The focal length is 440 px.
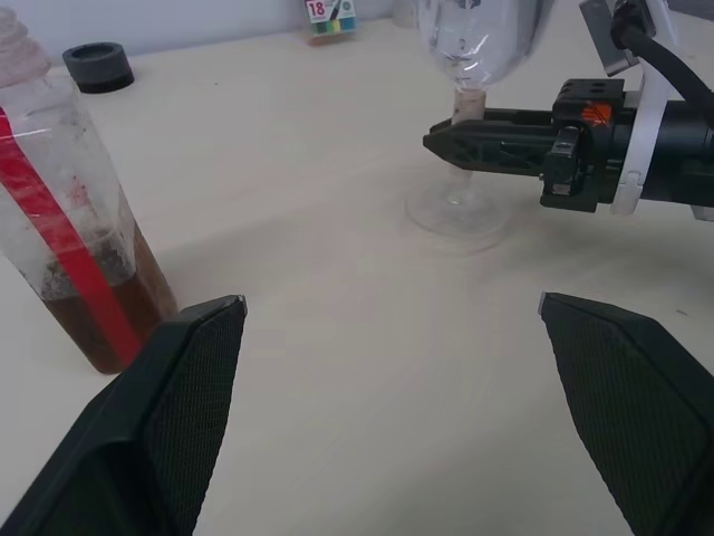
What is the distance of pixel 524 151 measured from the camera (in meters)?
0.233

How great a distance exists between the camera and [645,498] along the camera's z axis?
0.068 metres

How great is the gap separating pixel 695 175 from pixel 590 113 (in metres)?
0.055

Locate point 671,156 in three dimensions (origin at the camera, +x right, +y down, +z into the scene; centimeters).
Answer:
(14.5, -5.2, 20.1)

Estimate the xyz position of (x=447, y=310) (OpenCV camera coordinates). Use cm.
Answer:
(5.1, 2.3, 24.9)

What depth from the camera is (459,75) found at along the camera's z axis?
0.224 m

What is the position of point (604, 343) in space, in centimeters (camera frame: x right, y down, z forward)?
(4.4, 1.3, 7.8)

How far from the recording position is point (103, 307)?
193 mm

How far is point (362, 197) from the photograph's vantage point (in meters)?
0.326

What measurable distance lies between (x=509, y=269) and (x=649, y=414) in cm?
21.2

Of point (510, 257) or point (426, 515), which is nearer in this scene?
point (426, 515)

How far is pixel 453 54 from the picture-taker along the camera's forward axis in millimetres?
218

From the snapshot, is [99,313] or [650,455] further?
[99,313]

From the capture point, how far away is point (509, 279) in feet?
0.872

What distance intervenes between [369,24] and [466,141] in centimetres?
46.9

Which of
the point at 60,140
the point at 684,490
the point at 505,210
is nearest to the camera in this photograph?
the point at 684,490

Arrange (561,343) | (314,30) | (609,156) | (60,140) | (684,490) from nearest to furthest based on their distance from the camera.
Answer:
(684,490)
(561,343)
(60,140)
(609,156)
(314,30)

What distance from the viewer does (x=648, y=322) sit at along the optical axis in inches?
2.99

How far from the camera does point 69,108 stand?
156mm

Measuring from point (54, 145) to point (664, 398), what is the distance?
0.180 metres

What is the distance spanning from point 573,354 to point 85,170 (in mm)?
169

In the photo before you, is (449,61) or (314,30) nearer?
(449,61)

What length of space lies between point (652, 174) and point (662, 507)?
7.54 inches
